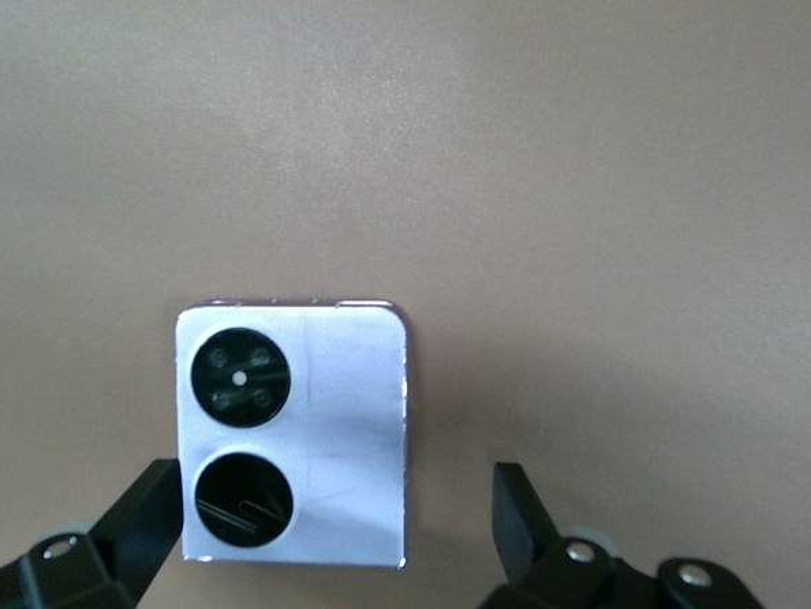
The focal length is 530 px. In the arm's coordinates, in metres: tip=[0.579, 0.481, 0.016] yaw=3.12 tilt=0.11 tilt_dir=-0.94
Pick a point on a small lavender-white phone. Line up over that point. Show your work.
Small lavender-white phone: pixel (296, 425)
Spot straight below the gripper: (344, 470)
Error right in the image: about -0.014 m
Error up in the image: about 0.015 m
Image right, in the arm's axes = (cos(yaw), sin(yaw)) = (cos(3.12), sin(3.12)) = (-1.000, 0.022)
Image up, in the arm's axes = (-sin(yaw), cos(yaw)) = (-0.022, -1.000)
Move = error right * image right + error up * image up = -0.014 * (-1.000, 0.022) + 0.015 * (-0.022, -1.000) = (0.014, -0.015) m
New position = tip + move = (0.579, 0.481) + (0.014, -0.015) = (0.593, 0.466) m
Length of the move = sqrt(0.014^2 + (-0.015)^2) = 0.021 m
Lined up before moving (within 0.02 m)? 0.021 >= 0.02, so no
